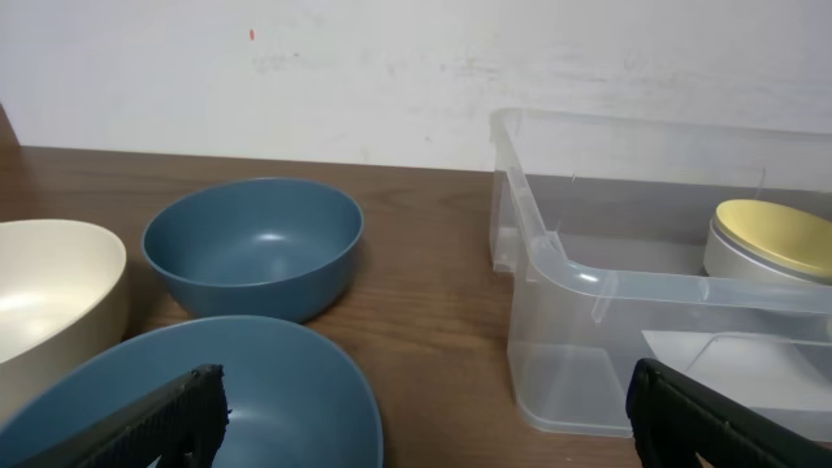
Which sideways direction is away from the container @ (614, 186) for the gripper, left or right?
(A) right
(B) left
(B)
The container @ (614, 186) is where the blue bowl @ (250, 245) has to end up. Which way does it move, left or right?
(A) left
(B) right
(B)
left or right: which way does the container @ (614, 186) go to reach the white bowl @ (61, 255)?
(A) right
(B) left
(B)
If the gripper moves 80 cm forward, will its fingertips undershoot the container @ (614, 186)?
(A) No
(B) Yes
(A)
